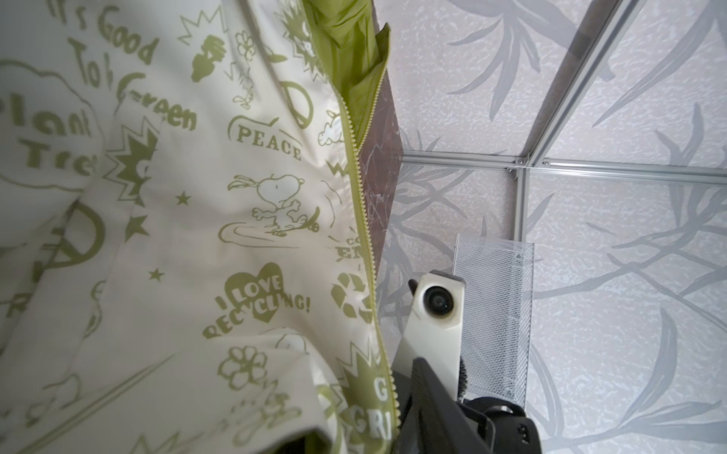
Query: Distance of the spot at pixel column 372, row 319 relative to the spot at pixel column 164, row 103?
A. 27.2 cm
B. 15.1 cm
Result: B. 15.1 cm
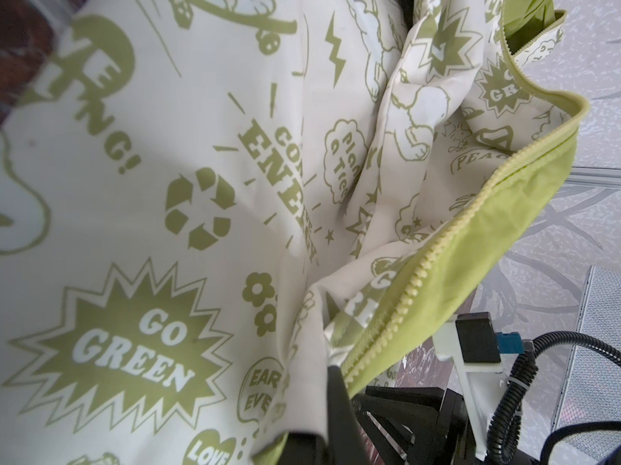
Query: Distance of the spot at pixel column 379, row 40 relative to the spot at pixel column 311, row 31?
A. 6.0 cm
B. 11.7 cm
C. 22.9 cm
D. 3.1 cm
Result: A. 6.0 cm
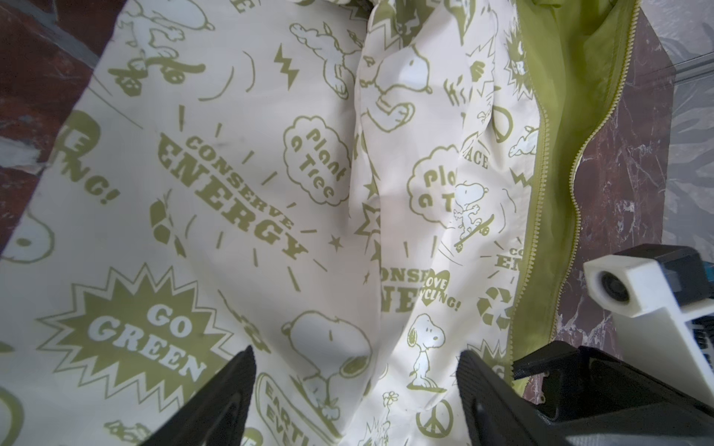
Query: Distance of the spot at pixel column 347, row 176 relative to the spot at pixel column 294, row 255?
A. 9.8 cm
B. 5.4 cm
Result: B. 5.4 cm
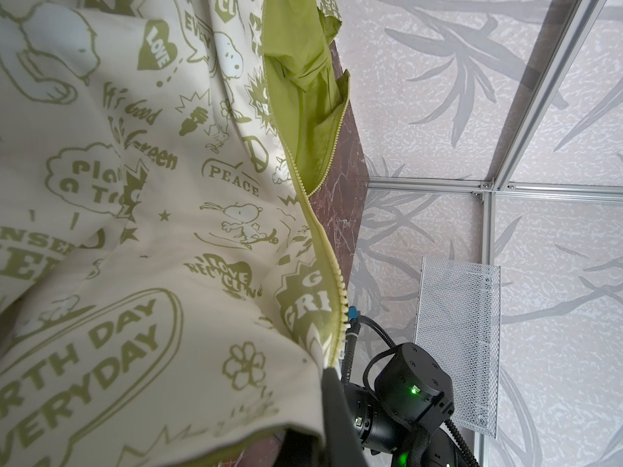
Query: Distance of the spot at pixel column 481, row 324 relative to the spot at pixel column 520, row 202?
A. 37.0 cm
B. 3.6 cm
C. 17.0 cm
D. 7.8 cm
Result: A. 37.0 cm
